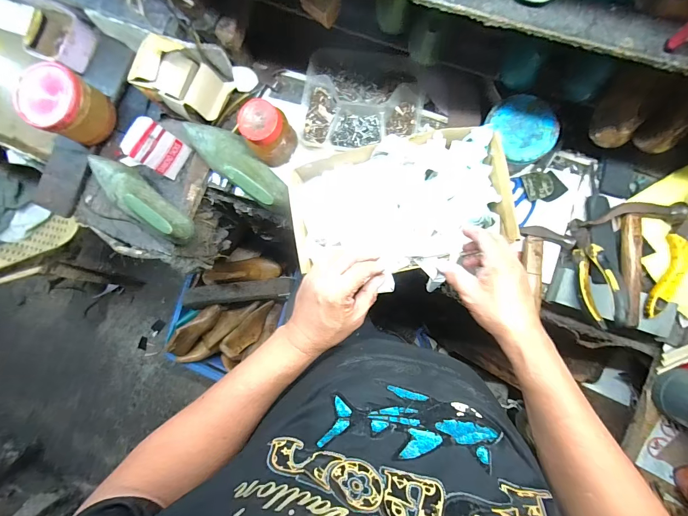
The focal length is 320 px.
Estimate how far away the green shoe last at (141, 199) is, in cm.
61.0
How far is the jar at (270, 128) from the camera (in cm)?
56.5
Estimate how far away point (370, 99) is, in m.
0.581
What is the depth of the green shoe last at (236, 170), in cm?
57.2
